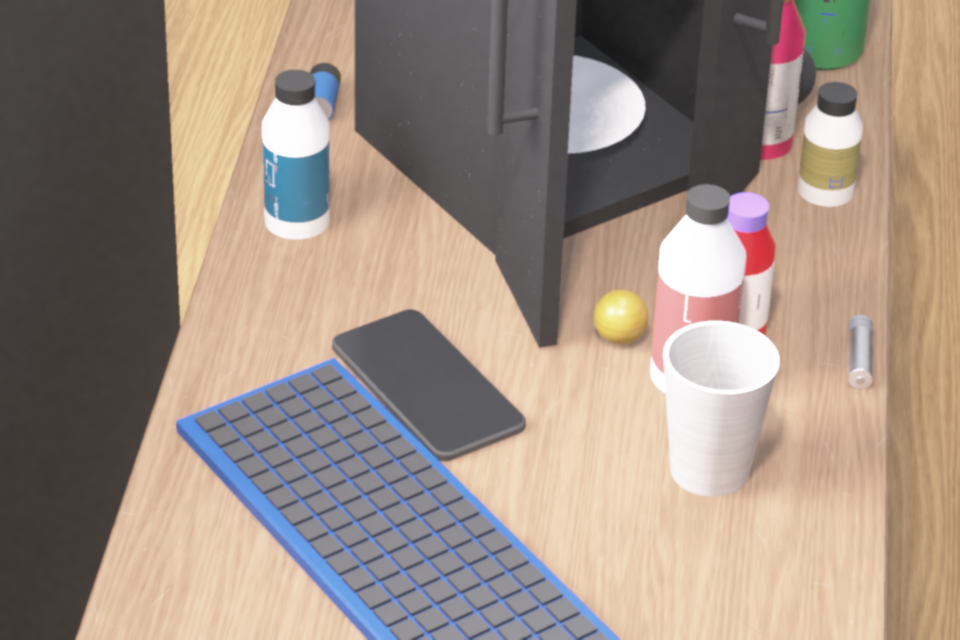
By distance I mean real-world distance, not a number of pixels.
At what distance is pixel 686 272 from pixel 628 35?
0.407m

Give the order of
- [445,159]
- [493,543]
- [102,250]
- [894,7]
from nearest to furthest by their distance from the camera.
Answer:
[493,543]
[445,159]
[102,250]
[894,7]

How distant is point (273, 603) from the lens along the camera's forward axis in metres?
1.821

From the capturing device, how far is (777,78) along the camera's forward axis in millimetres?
2190

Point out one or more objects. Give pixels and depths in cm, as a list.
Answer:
- bottle [831,147]: 215.6 cm
- phone [428,384]: 199.0 cm

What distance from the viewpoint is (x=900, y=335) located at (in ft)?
10.198

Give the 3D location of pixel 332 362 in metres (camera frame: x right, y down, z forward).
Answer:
(-0.105, 0.030, 1.997)

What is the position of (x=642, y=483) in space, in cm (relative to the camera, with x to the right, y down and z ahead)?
(11.2, 11.2, 192.4)

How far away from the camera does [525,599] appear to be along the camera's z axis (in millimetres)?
1806

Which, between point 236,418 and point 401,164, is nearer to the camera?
point 236,418

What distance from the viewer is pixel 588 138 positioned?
2.220 m

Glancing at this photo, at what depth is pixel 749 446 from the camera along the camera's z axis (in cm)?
189.3

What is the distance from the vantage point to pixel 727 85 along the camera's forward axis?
2.080 metres

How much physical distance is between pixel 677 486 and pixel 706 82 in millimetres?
319

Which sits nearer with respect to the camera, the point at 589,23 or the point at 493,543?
the point at 493,543

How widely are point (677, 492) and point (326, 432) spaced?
24.5cm

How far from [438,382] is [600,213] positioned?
240 mm

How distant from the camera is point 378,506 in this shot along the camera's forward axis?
73.73 inches
